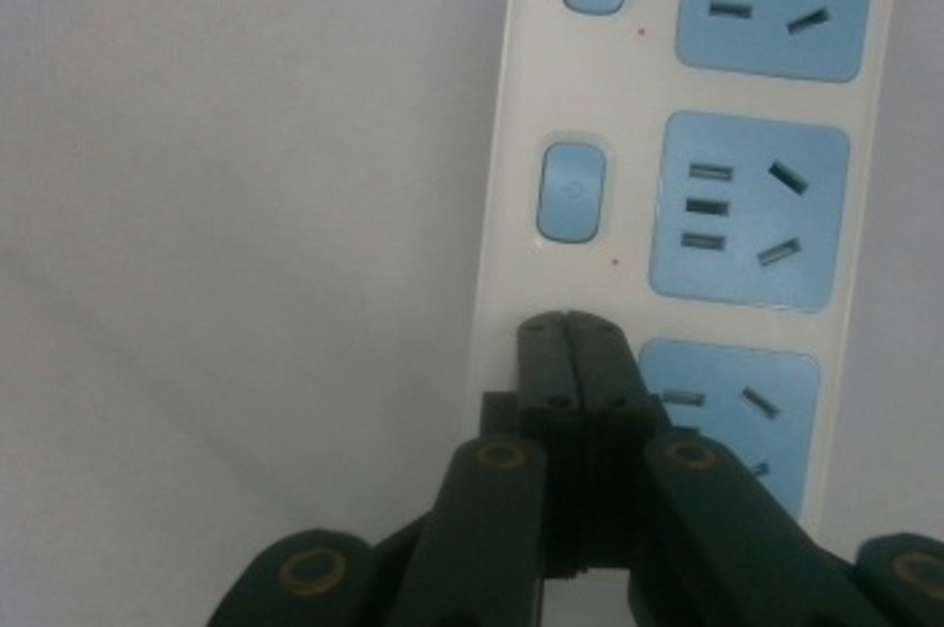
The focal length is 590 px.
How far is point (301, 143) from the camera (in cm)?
13.6
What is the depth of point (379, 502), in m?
0.140
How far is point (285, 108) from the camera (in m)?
0.136
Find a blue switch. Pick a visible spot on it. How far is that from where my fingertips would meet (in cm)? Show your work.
Where the fingertips would meet: at (557, 355), depth ~ 11.2 cm
Blue switch: at (572, 191), depth ~ 10.8 cm
Forward = object depth - fingertip depth = 10.8 - 11.2 = -0.4 cm
Right of the fingertips ~ 0.3 cm
Down from the fingertips ~ -3.1 cm
Total distance = sqrt(forward**2 + right**2 + down**2) = sqrt((-0.4)**2 + 0.3**2 + (-3.1)**2) = 3.1 cm
